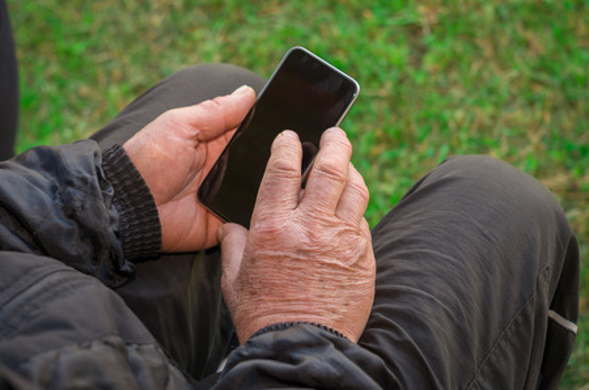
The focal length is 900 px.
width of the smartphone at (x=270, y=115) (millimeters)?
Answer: 59 millimeters
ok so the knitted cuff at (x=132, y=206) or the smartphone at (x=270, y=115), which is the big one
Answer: the smartphone
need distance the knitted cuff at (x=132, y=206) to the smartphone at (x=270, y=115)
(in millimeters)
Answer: 129 millimeters
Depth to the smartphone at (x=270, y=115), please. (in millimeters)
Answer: 673 millimeters
